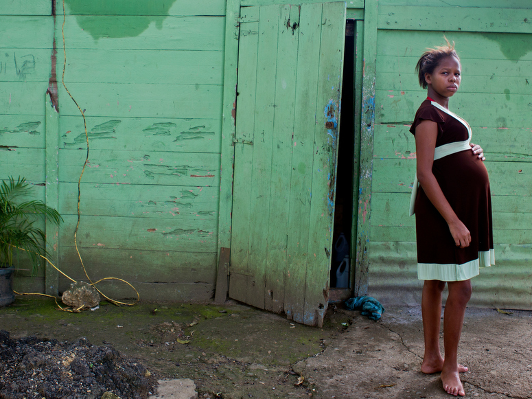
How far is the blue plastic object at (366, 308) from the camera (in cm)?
339.6
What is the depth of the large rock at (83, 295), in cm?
343.0
